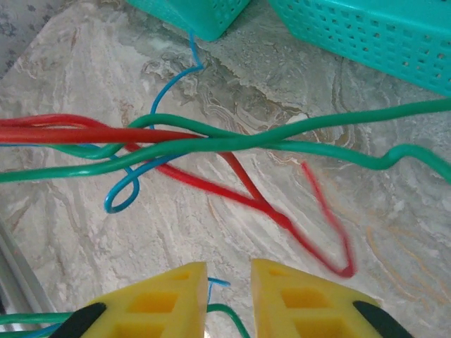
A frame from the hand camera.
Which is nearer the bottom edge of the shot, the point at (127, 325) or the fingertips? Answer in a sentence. The point at (127, 325) is nearer the bottom of the shot than the fingertips.
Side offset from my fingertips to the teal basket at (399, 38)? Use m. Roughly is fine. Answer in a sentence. The TCP must translate sideways to align with the teal basket at (399, 38), by 0.11 meters right.
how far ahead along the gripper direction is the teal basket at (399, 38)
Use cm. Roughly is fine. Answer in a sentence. Looking down the gripper's axis, the fingertips are behind the teal basket at (399, 38) by 12 centimeters.
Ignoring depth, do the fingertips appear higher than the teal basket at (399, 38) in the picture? No.
